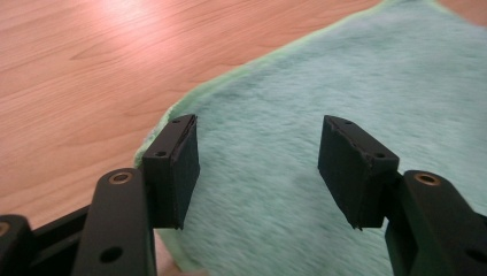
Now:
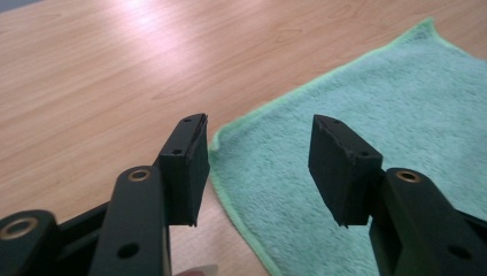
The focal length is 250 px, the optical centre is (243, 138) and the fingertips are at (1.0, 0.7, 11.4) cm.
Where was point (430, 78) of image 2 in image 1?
[422, 49]
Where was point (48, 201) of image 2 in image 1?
out of view
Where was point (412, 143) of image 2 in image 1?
[403, 129]
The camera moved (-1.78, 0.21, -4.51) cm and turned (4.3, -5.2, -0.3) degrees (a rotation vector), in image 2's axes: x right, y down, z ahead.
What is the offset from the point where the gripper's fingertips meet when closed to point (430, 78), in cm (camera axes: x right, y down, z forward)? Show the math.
Match in image 1: (422, 49)
Lens distortion: small
Without the rotation = (422, 49) rotated by (-4.3, 5.2, 0.3) degrees = (454, 65)
Parallax in x = 454 - 430 = 24 px
Pixels from centre = 454 - 243 = 211 px
Depth = (focal length · move right - pixels from centre · move ahead) / parallax = (250 · (-1.78) - 211 · (-4.51)) / 24 = (-445 - (-951.61)) / 24 = 506.61 / 24 = 21.1 cm
Right of the camera = (x - centre x) · depth / focal length = (430 - 243) · 21.1 / 250 = 15.8 cm
Down from the camera = (y - centre y) · depth / focal length = (78 - 138) · 21.1 / 250 = -5.1 cm
Offset = (right, down, depth) - fingertips = (15.8, -5.1, 21.1) - (1.0, 0.7, 11.4) = (14.8, -5.8, 9.7) cm
Between the fingers? no
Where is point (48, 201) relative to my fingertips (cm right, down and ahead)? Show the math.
Match in image 1: out of view, so can't triangulate
Depth ≈ 15.4 cm
Right of the camera = (x - centre x) · depth / focal length = (48 - 243) · 15.4 / 250 = -12.0 cm
Down from the camera = (y - centre y) · depth / focal length = (201 - 138) · 15.4 / 250 = 3.9 cm
Offset = (right, down, depth) - fingertips = (-12.0, 3.9, 15.4) - (1.0, 0.7, 11.4) = (-13.0, 3.2, 4.0) cm
Between the fingers? no
